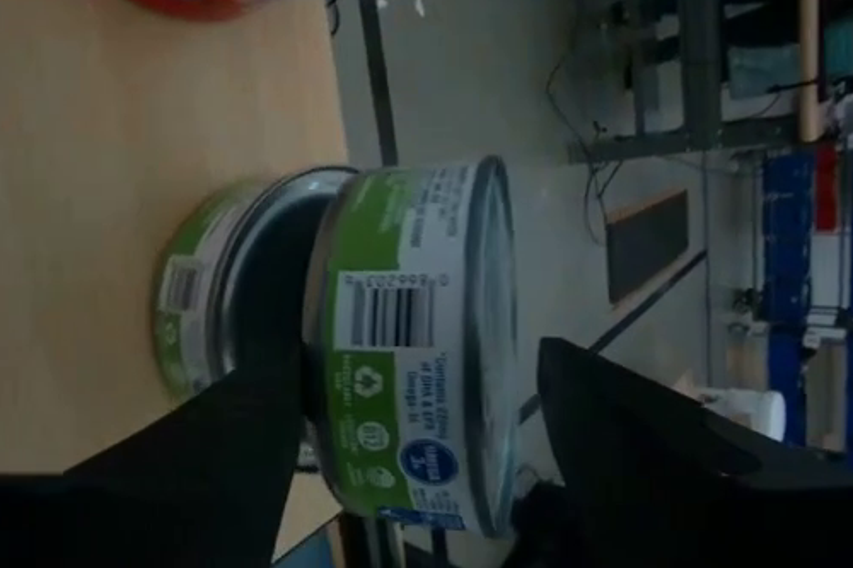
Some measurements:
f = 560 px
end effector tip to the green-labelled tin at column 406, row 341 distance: 1.4 centimeters
